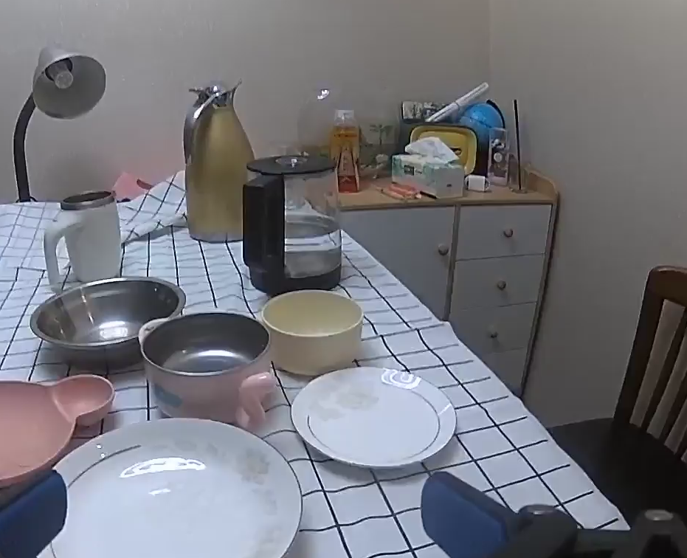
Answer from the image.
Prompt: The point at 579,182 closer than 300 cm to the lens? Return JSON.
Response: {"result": true}

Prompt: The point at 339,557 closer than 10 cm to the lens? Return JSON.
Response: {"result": false}

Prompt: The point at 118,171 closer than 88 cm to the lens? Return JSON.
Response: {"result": false}

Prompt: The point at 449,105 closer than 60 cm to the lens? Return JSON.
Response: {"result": false}

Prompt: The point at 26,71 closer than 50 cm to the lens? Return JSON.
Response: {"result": false}

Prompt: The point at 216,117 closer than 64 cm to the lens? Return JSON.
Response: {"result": false}

